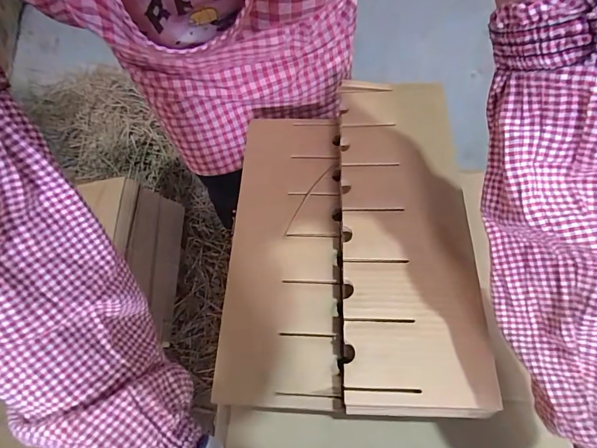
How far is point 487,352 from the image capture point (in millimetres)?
336

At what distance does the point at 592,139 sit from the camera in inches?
7.86

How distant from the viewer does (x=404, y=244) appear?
391 millimetres

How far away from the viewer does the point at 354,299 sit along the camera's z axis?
369mm

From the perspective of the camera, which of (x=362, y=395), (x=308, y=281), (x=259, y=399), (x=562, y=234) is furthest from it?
(x=308, y=281)

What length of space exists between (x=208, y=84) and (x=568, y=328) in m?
0.509

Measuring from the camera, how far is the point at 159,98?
1.856 feet

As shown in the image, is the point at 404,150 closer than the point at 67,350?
No

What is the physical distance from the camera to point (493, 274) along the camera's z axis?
27.4 cm

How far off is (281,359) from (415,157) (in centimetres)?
26.8

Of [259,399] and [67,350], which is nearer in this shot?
[67,350]

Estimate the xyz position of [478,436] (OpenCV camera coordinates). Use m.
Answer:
(0.188, 0.222, 0.402)

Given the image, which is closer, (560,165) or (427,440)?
(560,165)

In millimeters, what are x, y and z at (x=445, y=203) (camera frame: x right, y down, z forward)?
(157, -22, 411)

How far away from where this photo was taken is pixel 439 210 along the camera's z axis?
0.408 metres

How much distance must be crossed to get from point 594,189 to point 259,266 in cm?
32.5

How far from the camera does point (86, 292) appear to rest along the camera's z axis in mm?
232

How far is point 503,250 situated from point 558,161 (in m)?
0.071

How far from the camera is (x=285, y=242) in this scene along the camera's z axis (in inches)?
18.42

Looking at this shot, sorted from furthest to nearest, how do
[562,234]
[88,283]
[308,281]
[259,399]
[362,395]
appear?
[308,281] → [259,399] → [362,395] → [88,283] → [562,234]

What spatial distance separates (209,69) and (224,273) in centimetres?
69.0

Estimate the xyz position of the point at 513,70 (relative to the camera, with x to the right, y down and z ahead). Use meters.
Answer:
(0.119, -0.085, 0.213)

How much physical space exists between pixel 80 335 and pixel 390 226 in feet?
0.962
